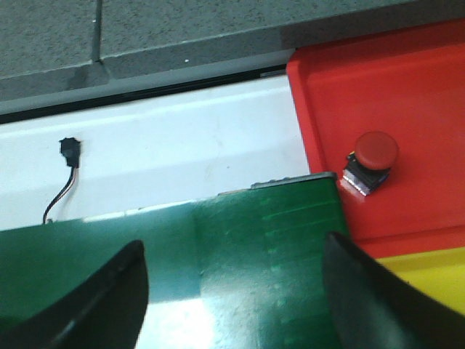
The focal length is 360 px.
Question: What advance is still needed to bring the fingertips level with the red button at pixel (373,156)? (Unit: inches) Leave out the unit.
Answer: 8.1

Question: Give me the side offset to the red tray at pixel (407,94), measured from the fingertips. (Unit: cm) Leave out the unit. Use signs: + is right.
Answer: +20.3

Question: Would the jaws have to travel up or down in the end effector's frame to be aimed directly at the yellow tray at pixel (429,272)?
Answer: down

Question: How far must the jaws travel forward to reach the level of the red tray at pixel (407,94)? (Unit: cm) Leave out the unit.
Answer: 33.1

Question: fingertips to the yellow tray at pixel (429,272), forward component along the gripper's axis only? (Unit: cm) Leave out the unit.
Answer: 19.0

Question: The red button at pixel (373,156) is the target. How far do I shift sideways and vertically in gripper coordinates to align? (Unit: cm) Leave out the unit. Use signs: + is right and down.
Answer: +12.4, +3.4

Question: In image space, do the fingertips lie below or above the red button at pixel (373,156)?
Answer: below

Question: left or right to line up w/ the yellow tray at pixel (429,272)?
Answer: right

